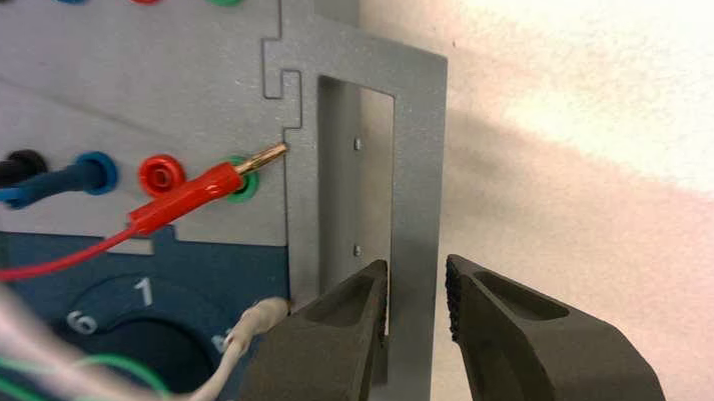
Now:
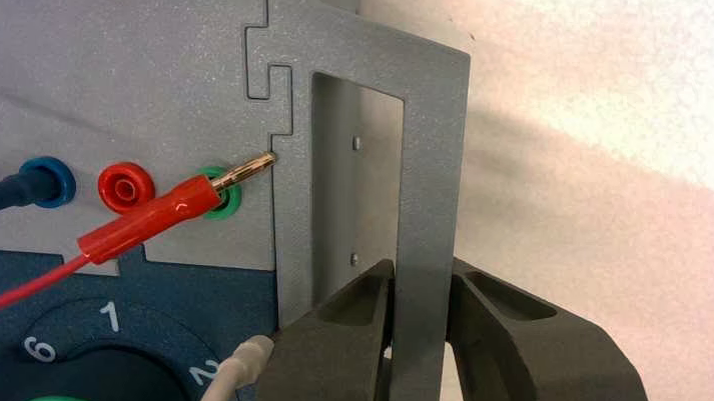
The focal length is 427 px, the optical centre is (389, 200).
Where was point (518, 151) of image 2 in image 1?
[500, 151]
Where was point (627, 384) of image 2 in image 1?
on the gripper
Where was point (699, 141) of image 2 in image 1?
[680, 137]
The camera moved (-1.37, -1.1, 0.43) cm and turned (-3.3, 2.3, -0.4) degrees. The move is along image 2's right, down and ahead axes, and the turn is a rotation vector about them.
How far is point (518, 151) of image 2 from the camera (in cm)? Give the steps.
Match in image 1: (500, 151)
Lens distortion: small
Corrected for the turn = (500, 151) rotated by (3.3, -2.3, 0.4) degrees = (483, 127)
Parallax in x = 483 − 518 = -35 px
Pixels from centre = 483 − 389 = 94 px
Depth = (focal length × move right − pixels from centre × move ahead) / parallax = (427 × (-1.37) − 94 × 0.43) / (-35) = (-584.99 − 40.42) / (-35) = -625.41 / (-35) = 17.9 cm
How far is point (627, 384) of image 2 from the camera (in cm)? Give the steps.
Match in image 1: it moves with the camera, so can't triangulate
Depth by eye ≈ 7.0 cm
